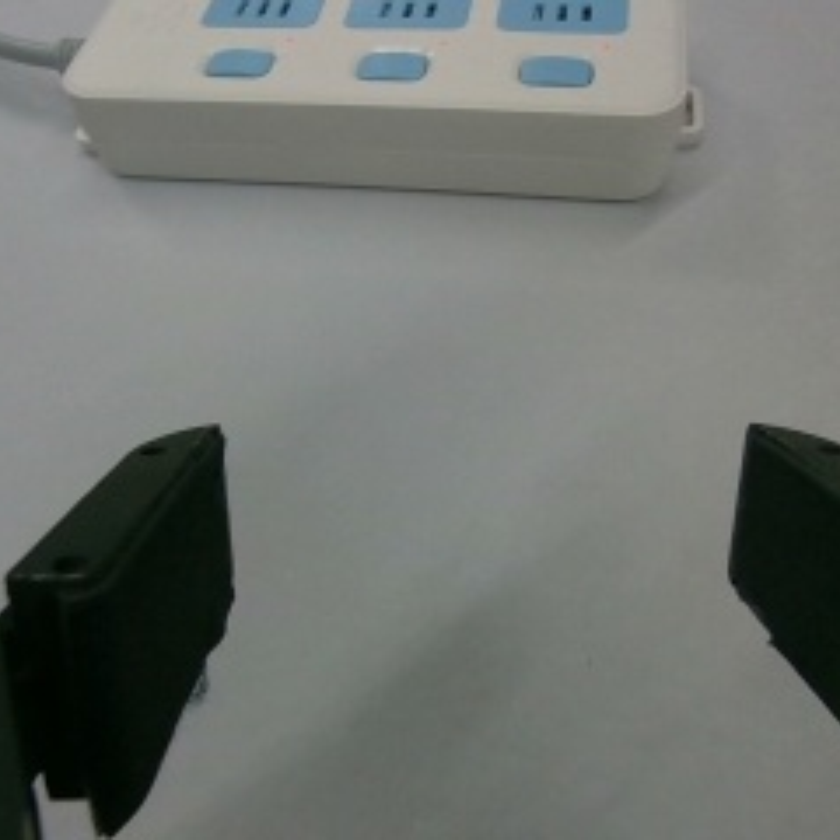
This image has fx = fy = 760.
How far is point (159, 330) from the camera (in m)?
0.20
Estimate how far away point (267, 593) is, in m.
0.16
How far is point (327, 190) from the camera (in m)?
0.22
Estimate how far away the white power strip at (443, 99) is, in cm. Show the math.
Actual size ≈ 16.1 cm
Endpoints: (75, 99), (694, 99)
Size in pixels = 694 - 75 = 619 px
Distance from the camera = focal length · actual size / size in pixels = 760 · 16.1 / 619 = 19.8 cm
